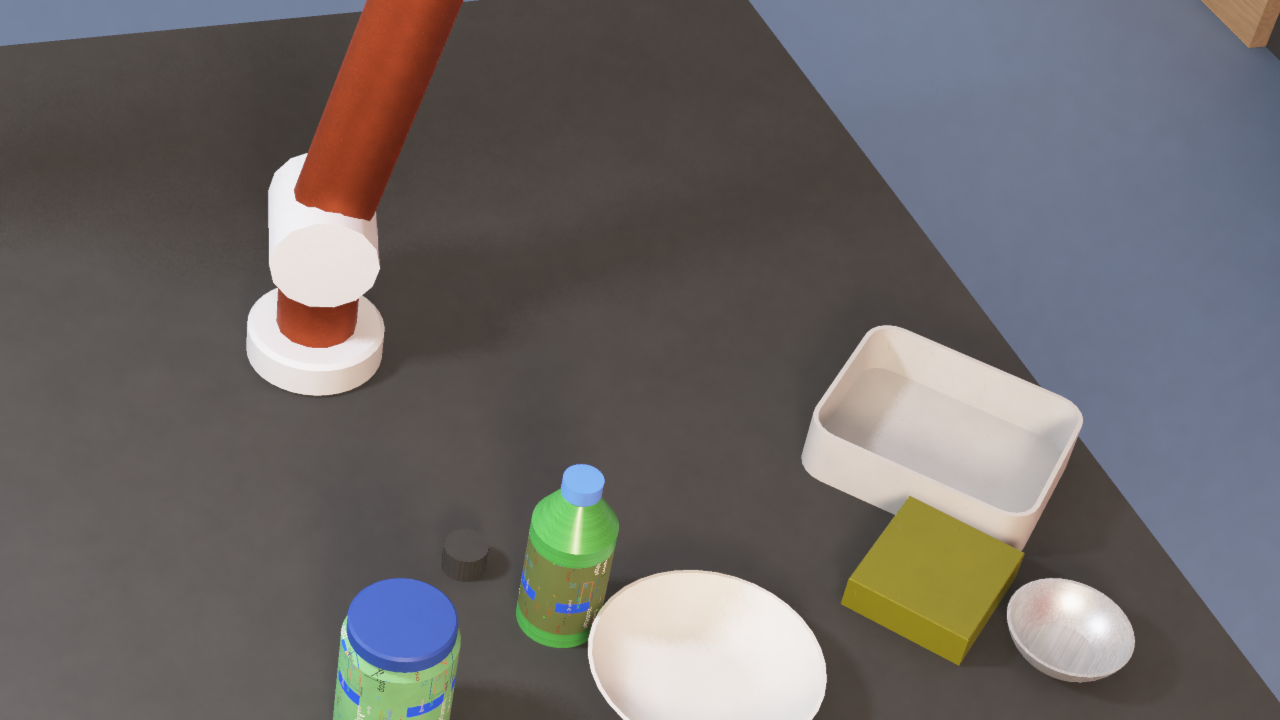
Q1. Distance from the bottle at (567, 561) to the tray at (941, 435), in meters? Round it.
A1. 0.4

Q2. Camera distance of the bowl at (1069, 630), in meters? Round it.
A2. 1.7

Q3. I'd like to know the distance between the bowl at (1069, 630) and the jar at (398, 654). In meters, please. Round it.
A3. 0.6

Q4. What is the depth value of the jar at (398, 654), in meters? Round it.
A4. 1.5

Q5. Need to know if the bottle at (567, 561) is further from the camera than the tray at (941, 435). Write 1 for yes and 0 for no.
A5. 0

Q6. From where this photo was taken, how far away is the point at (1046, 252), in meters? Round it.
A6. 3.2

Q7. Compute the depth of the point at (1103, 613) in camera coordinates. In meters, please. Round it.
A7. 1.7

